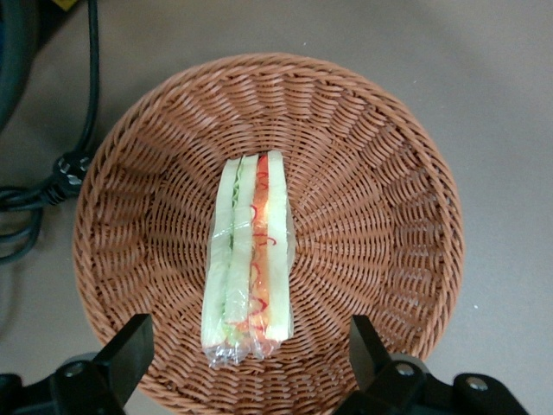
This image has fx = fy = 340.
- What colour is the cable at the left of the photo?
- The cable is black.
- Please report the distance between the lens and the sandwich at x=249, y=259. (in m)
- Approximately 0.204m.
- distance camera the surface at x=103, y=311
(in m)
- Approximately 0.256m.
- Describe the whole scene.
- A round woven basket sits on a plain grey surface with a plastic-wrapped sandwich inside it. Two dark gripper fingers reach in from the bottom edge. A black cable lies at the left side.
- What's the z-distance of the basket at x=379, y=199 from the camera in m?
- Approximately 0.291m.
- Say whether the surface at x=162, y=359 is located less than 0.17m from the camera that shot this. (Y/N)
- N.
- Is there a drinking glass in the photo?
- No, there is no drinking glass in view.
